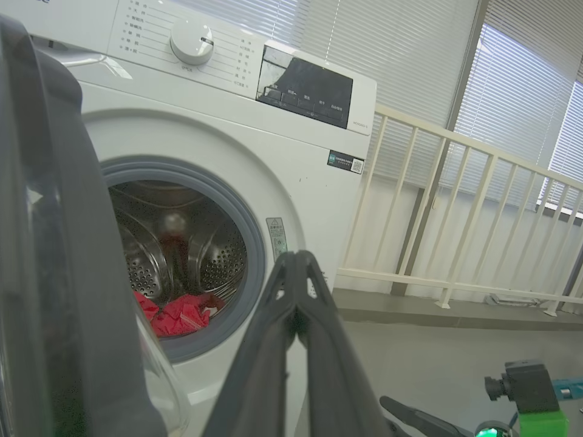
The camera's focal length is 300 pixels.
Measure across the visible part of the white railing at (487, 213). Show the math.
Real size ~ 90.1 cm
Edge pixels: (464, 290), (507, 152)
Size in pixels = sqrt((507 - 464)**2 + (290 - 152)**2) = 145 px
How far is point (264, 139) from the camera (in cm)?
43.6
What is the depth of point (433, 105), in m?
1.712
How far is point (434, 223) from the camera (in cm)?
181.1
